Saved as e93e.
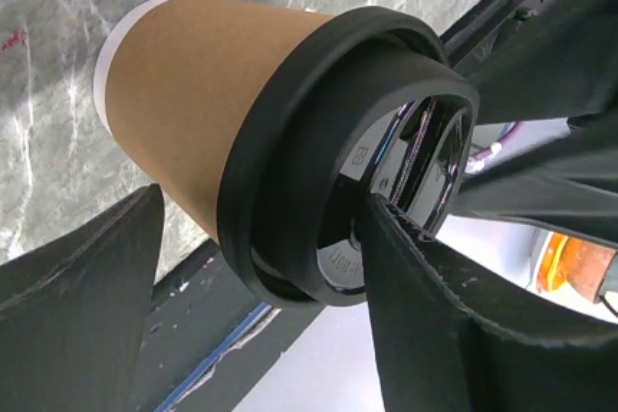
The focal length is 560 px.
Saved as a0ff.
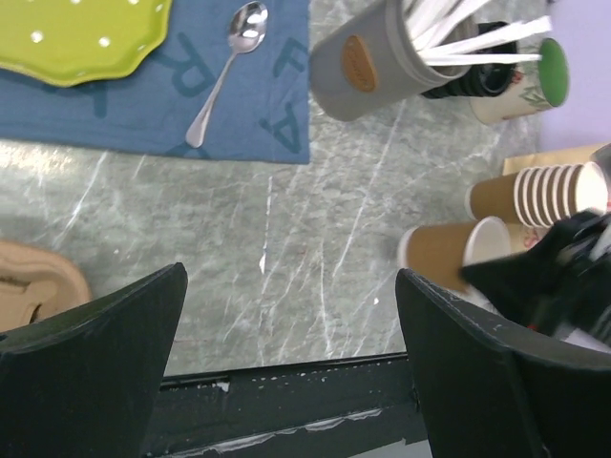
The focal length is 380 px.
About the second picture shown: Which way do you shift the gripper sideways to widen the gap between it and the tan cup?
Left
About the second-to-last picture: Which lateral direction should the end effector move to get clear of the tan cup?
Right
